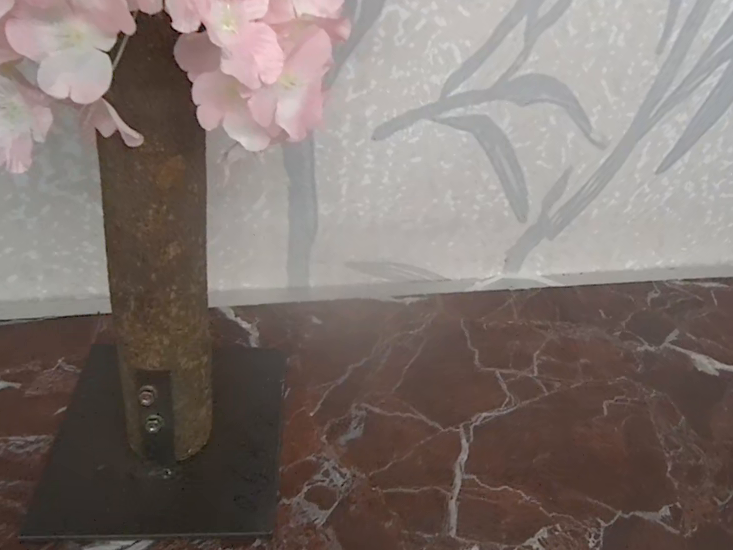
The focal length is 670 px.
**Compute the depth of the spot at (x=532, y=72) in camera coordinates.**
About 53.2 cm.

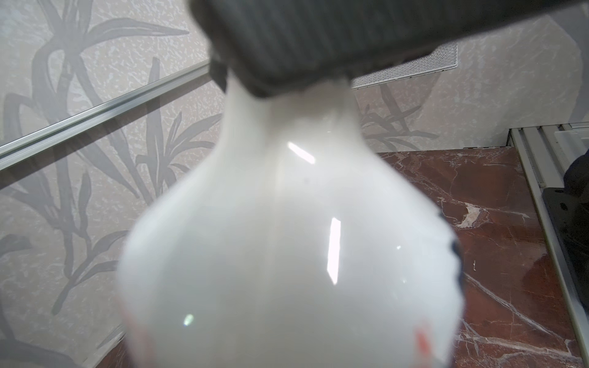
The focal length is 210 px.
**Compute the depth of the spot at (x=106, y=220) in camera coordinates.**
About 47.3 cm.

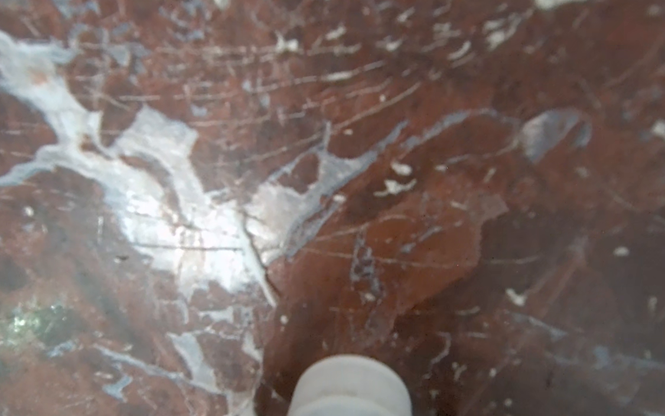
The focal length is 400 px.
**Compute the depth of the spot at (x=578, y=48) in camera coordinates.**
About 6.5 cm.

